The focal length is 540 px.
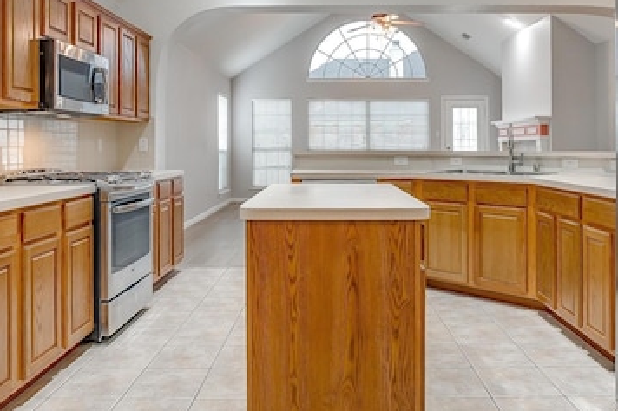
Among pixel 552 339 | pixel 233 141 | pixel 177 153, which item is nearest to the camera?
pixel 552 339

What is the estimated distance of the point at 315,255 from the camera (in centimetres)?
188

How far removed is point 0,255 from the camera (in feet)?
7.28

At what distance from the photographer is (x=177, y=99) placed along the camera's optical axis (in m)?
6.69

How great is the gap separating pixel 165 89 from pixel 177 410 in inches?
126

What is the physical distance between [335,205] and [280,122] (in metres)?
8.63

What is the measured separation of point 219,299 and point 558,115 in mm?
5467

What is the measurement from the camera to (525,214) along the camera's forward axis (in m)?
3.51

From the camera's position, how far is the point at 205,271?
4782 mm

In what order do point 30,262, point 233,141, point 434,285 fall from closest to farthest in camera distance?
1. point 30,262
2. point 434,285
3. point 233,141

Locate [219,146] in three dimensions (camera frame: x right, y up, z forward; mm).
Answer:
(-1561, 1067, 9432)

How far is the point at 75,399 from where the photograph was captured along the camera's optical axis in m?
2.48

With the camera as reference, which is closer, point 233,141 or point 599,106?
point 599,106

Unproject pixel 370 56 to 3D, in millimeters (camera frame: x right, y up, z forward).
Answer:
(1223, 2959, 10263)

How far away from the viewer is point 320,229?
1.86 m

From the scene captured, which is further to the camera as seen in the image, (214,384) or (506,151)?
(506,151)

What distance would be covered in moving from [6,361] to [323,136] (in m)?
8.42

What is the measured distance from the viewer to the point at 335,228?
186 centimetres

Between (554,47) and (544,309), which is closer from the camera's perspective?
(544,309)

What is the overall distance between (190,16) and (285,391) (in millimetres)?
3620

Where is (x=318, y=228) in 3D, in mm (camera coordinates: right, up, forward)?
(36, -72, 1865)

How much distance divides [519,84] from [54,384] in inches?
304

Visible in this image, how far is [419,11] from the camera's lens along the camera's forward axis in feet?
14.7
